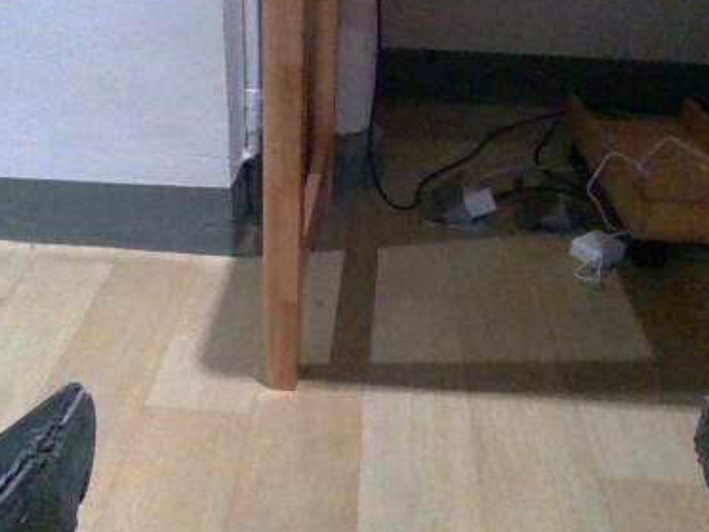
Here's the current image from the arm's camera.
Question: At which pixel can you see a wooden floor, and how far away, in centimetres?
Answer: column 481, row 515, 71.3cm

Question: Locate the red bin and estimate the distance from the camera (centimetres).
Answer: I can't answer that: there isn't a red bin in the photo.

